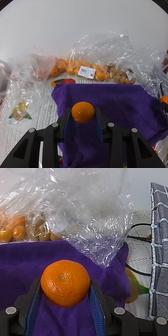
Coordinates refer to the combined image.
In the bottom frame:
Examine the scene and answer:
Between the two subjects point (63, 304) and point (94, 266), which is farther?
point (94, 266)

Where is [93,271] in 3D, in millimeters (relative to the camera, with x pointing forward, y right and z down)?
(222, 15, 30)

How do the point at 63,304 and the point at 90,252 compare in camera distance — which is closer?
the point at 63,304

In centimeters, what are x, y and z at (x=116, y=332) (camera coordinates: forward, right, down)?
(6.7, 1.8, 4.2)

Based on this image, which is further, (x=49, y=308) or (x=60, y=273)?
(x=49, y=308)

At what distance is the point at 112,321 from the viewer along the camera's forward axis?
7.5 centimetres

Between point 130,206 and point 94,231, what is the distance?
0.068 m

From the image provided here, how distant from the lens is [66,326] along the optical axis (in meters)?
0.168

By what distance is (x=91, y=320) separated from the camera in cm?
17.3

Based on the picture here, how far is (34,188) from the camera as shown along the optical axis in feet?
0.969

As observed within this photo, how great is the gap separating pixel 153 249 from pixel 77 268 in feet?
0.555

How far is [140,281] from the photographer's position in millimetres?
224

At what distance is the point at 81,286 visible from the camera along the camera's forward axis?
10.8 centimetres

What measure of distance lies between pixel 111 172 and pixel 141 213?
261mm

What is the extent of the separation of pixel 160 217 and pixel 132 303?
15.7cm

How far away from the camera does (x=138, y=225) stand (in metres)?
0.310

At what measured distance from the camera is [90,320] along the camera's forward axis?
6.81 inches

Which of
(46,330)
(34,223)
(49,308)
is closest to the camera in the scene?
(46,330)

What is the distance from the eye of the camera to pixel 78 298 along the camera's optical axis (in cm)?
10.6

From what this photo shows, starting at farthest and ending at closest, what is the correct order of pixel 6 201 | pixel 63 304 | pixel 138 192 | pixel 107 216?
pixel 138 192
pixel 6 201
pixel 107 216
pixel 63 304

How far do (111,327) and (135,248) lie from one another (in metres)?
0.229

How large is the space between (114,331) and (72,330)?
0.115 meters

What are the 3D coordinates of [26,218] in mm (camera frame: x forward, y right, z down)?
(315, -133, -78)
